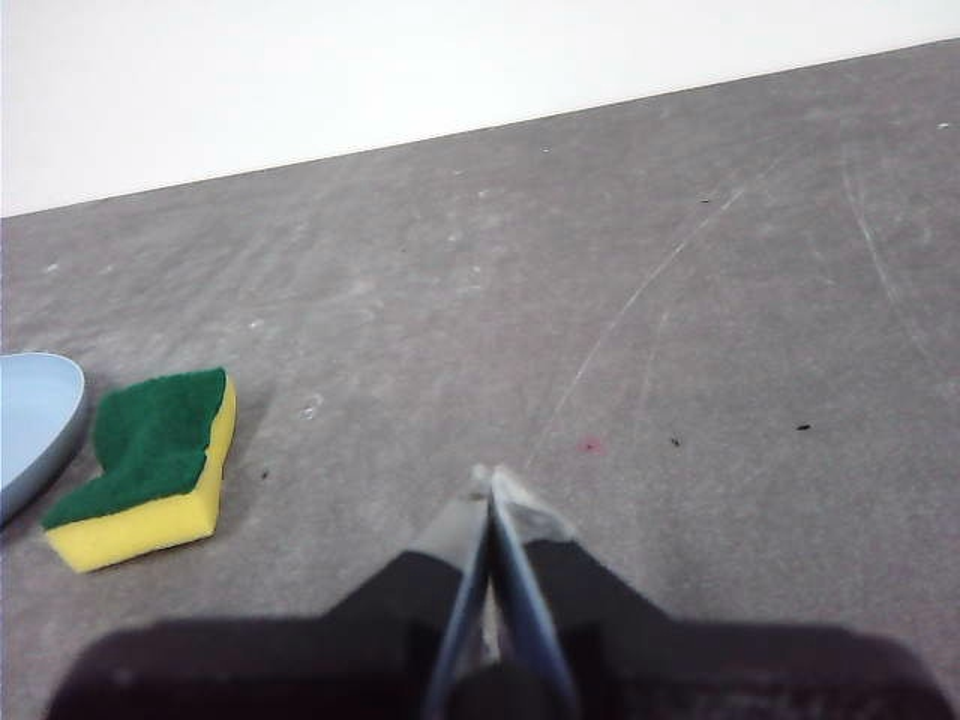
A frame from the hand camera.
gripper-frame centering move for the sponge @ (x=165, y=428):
left 15.6 centimetres, then down 7.7 centimetres
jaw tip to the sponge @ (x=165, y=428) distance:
24.8 centimetres
